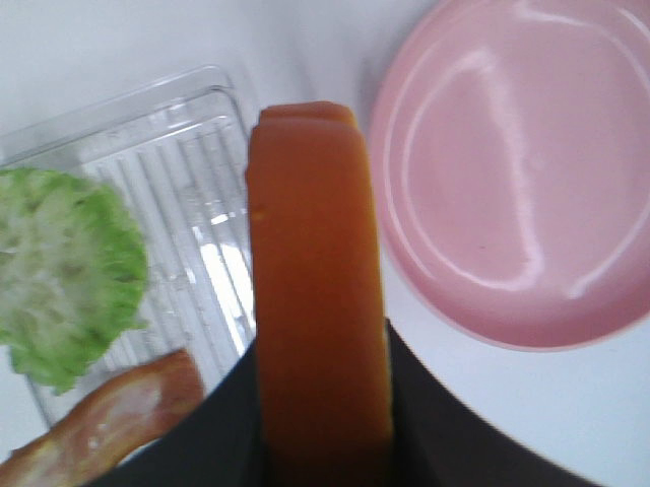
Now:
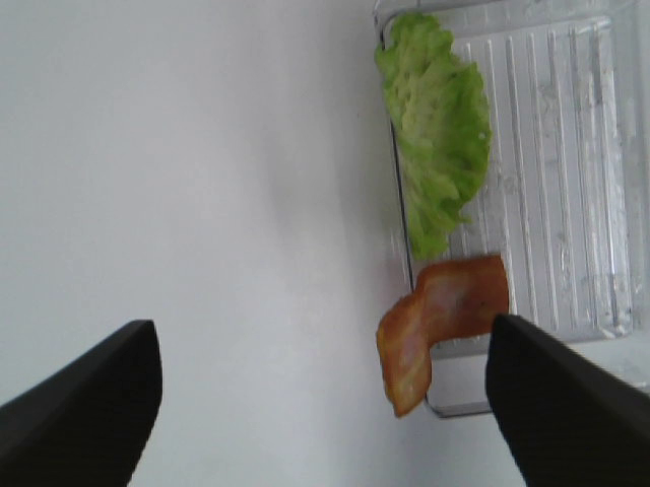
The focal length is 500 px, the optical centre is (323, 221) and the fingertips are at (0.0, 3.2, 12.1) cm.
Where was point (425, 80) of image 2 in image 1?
[42, 217]
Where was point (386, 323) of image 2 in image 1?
out of view
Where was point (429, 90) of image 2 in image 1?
[54, 223]
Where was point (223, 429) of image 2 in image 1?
out of view
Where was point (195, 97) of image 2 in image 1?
out of view
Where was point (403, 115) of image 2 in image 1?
[4, 263]
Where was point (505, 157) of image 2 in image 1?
[167, 259]
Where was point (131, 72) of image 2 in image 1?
out of view
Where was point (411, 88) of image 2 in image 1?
[20, 232]
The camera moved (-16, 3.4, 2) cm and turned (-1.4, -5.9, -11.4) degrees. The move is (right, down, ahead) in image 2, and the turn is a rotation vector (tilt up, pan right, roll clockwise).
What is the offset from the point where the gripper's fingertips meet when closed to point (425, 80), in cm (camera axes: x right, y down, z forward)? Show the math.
Same point in image 1: (42, 217)
Lens distortion: small
Corrected for the turn = (42, 217) rotated by (1.4, 5.9, 11.4) degrees = (113, 157)
Disparity in x = 113 − 425 = -312 px
Pixels from centre = 113 − 323 = -210 px
Depth = (focal length × move right − pixels from centre × move ahead) ÷ disparity = (500 × (-16) − (-210) × 2) ÷ (-312) = (-8000 − (-420)) ÷ (-312) = -7580 ÷ (-312) = 24.3 cm
Right of the camera = (x − centre x) × depth ÷ focal length = (425 − 323) × 24.3 ÷ 500 = 5.0 cm
Down from the camera = (y − centre y) × depth ÷ focal length = (80 − 221) × 24.3 ÷ 500 = -6.9 cm
From the fingertips = (right, down, depth) − fingertips = (5.0, -6.9, 24.3) − (0.0, 3.2, 12.1) = (5.0, -10.1, 12.2) cm
Between the fingers? no
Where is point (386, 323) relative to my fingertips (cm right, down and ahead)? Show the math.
Same point in image 1: out of view, so can't triangulate
Estimated depth ≈ 20.9 cm
Right of the camera = (x − centre x) × depth ÷ focal length = (386 − 323) × 20.9 ÷ 500 = 2.6 cm
Down from the camera = (y − centre y) × depth ÷ focal length = (323 − 221) × 20.9 ÷ 500 = 4.3 cm
From the fingertips = (right, down, depth) − fingertips = (2.6, 4.3, 20.9) − (0.0, 3.2, 12.1) = (2.6, 1.1, 8.8) cm
Between the fingers? no
